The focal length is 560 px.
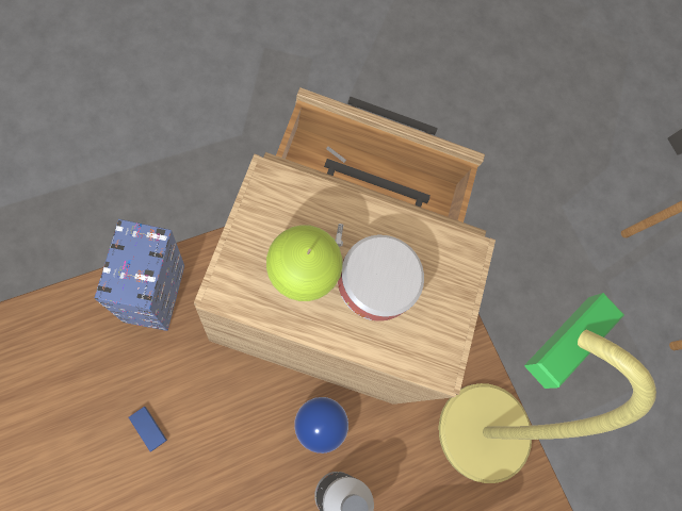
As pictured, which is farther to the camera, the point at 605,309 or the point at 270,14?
the point at 270,14

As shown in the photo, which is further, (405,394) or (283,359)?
(283,359)

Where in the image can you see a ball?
(321, 425)

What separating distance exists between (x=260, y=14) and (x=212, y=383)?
4.910 feet

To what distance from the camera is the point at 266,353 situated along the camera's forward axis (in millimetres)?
725

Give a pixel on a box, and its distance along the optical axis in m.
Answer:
(141, 275), 0.639 m

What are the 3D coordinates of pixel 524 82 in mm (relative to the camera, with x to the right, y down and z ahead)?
(642, -607, 1988)

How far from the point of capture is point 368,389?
2.419ft

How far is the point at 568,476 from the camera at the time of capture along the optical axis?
1621 millimetres

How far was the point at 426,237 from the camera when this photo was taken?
0.621 meters

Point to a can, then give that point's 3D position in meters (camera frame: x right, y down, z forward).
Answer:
(380,278), at (0.040, 0.023, 0.561)

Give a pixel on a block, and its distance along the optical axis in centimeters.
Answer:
(147, 428), 73.1 centimeters

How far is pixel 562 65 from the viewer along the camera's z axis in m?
2.036

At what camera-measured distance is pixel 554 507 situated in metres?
0.807

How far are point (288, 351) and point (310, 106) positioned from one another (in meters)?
0.333

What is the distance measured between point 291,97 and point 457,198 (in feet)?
3.815

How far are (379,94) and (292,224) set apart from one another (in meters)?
1.386

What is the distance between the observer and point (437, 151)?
77.1 centimetres

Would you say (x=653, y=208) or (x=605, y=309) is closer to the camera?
(x=605, y=309)

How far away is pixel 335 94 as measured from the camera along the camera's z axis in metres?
1.849

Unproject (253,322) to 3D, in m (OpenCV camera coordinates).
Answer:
(-0.089, 0.067, 0.562)
